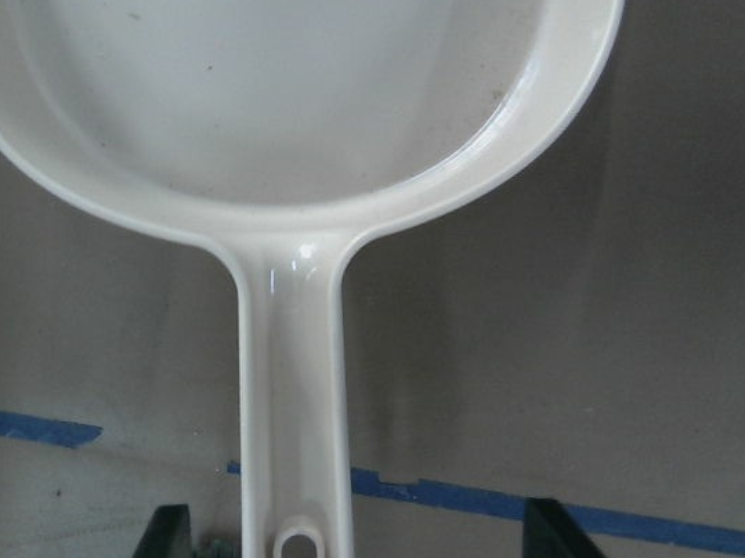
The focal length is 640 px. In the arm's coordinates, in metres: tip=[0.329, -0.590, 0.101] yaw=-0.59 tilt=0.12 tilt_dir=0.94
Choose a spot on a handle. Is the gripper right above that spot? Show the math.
Handle: pixel (295, 438)
Spot straight below the gripper: (347, 498)
Gap right in the picture ≈ -0.014 m
Gap up in the picture ≈ 0.016 m
Picture right, in the arm's axes = (cos(yaw), sin(yaw)) = (cos(-0.59), sin(-0.59)) = (0.831, -0.556)
Picture up, in the arm's axes = (-sin(yaw), cos(yaw)) = (0.556, 0.831)
Move = gap right × picture right + gap up × picture up = -0.014 × (0.831, -0.556) + 0.016 × (0.556, 0.831) = (-0.003, 0.021) m
Target = tip + move = (0.329, -0.590) + (-0.003, 0.021) = (0.326, -0.569) m
Length of the move = √((-0.003)² + 0.021²) = 0.021 m
Lined up (within 0.02 m)? 0.021 ≥ 0.02, so no
